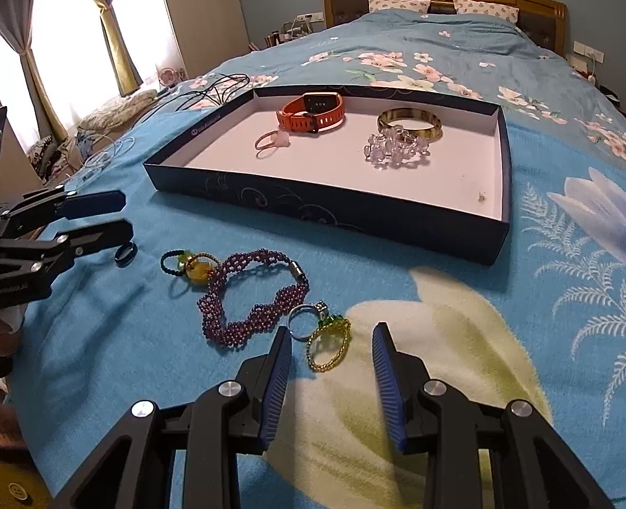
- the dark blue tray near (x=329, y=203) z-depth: 6.5 in
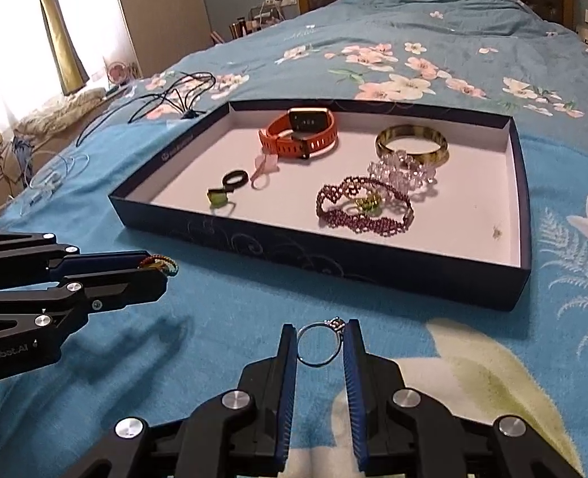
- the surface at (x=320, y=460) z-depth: 4.8 in
